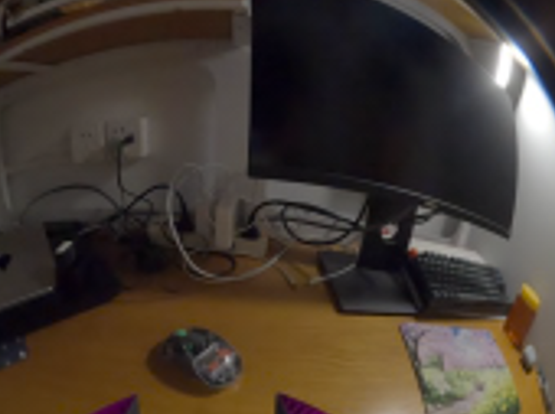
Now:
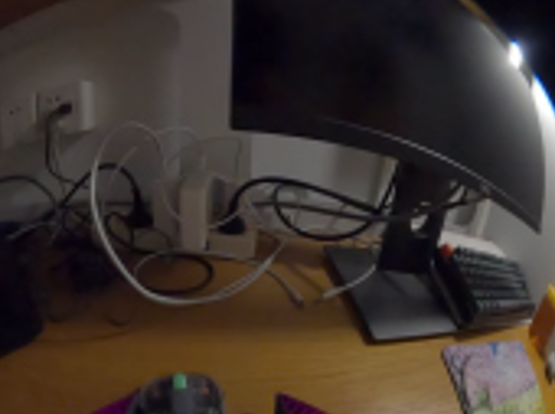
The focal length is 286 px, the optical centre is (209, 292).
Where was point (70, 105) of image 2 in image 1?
[132, 137]
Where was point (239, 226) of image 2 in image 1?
[255, 233]
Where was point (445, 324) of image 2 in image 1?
[407, 307]
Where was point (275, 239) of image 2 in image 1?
[281, 244]
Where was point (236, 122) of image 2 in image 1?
[250, 173]
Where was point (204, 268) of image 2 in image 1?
[229, 261]
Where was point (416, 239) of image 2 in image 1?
[387, 245]
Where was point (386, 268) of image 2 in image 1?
[363, 266]
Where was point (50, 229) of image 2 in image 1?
[115, 230]
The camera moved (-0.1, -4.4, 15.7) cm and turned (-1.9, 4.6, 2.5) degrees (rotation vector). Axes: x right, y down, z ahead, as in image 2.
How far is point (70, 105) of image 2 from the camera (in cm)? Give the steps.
In image 1: (132, 137)
Lens distortion: too large to triangulate
Depth ≈ 31.4 cm
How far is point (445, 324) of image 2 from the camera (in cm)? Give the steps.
In image 1: (407, 307)
Lens distortion: too large to triangulate
Depth ≈ 26.4 cm
